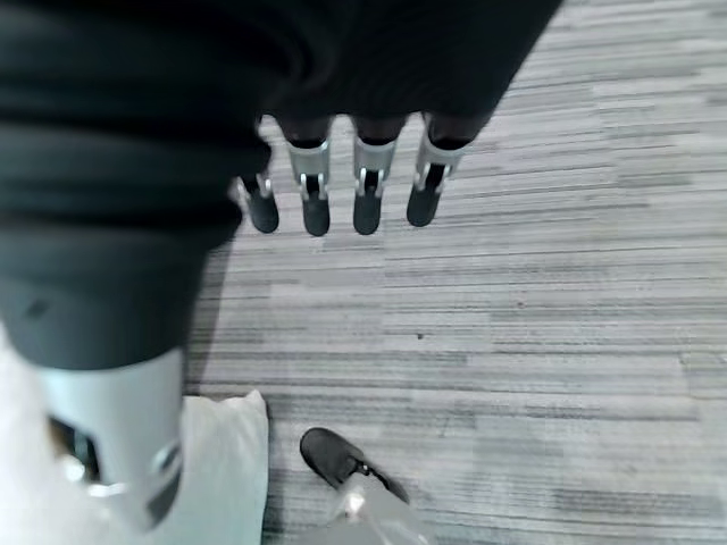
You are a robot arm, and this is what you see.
I need to know: is the spot at pixel x=52, y=455 nearer the camera than the spot at pixel x=40, y=194 is? Write 1 for yes and 0 for no. -> 0
Please determine whether the spot at pixel x=460, y=21 is closer to the camera than the spot at pixel x=317, y=326. Write 1 for yes and 0 for no. -> 1
Q: distance between the spot at pixel x=460, y=21 and the spot at pixel x=323, y=243? -> approx. 0.629 m
Say the depth of the spot at pixel x=532, y=91. -> approx. 0.738 m
Can you tell how far the spot at pixel x=323, y=243 is from the camera? -> approx. 0.684 m
What is the distance between the camera and the spot at pixel x=195, y=353? -> approx. 0.639 m
